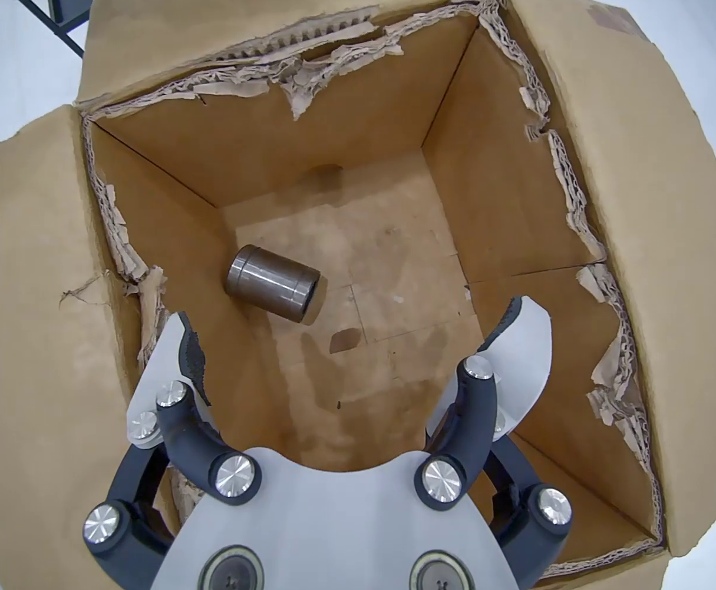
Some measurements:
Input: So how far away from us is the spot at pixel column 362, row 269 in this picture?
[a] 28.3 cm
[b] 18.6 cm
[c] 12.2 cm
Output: [a] 28.3 cm
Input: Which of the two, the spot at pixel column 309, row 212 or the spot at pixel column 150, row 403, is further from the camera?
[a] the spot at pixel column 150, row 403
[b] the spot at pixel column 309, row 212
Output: [b] the spot at pixel column 309, row 212
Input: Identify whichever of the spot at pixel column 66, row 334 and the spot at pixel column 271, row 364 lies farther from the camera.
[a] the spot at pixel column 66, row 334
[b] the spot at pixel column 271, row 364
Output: [b] the spot at pixel column 271, row 364
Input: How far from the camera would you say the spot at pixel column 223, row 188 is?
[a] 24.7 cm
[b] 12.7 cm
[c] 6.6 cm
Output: [a] 24.7 cm
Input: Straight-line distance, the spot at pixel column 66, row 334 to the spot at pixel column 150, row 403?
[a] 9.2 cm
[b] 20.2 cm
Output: [a] 9.2 cm
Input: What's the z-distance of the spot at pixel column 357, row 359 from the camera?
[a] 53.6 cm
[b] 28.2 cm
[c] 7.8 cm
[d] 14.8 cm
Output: [b] 28.2 cm
